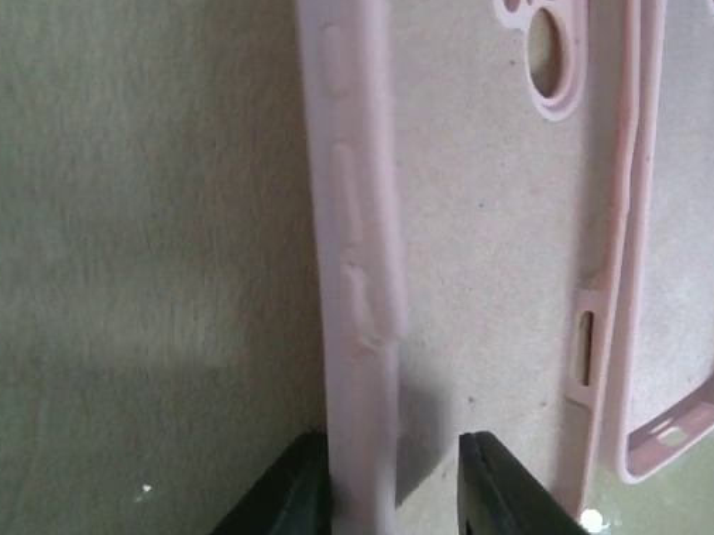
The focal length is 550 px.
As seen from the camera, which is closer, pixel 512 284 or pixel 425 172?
pixel 425 172

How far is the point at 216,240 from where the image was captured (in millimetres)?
79

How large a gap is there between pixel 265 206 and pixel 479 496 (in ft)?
0.17

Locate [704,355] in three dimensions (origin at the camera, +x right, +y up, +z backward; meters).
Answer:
(0.112, -0.028, -0.170)

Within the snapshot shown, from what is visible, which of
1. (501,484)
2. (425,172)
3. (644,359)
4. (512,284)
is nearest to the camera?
(501,484)

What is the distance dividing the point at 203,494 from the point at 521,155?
3.30 inches

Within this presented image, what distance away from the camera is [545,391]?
0.429 ft

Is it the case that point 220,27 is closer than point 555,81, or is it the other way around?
point 220,27

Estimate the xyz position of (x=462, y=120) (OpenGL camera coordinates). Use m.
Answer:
(0.019, 0.026, -0.098)

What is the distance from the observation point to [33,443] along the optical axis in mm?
72

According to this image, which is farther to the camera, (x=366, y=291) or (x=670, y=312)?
(x=670, y=312)

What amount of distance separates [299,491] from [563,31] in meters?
0.10

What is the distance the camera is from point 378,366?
0.09 metres

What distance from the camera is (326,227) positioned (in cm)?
8.5

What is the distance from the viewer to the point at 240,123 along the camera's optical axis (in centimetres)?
7.8

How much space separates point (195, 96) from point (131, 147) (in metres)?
0.01

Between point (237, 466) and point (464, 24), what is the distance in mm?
82

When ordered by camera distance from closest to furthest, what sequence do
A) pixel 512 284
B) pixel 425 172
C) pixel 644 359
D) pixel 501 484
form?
pixel 501 484, pixel 425 172, pixel 512 284, pixel 644 359

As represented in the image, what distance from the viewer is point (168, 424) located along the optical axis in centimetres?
8.1

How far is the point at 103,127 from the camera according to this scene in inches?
2.70

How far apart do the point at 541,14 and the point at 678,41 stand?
50mm

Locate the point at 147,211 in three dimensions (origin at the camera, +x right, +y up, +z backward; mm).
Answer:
(-27, 7, -73)

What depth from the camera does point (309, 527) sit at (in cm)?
7.8
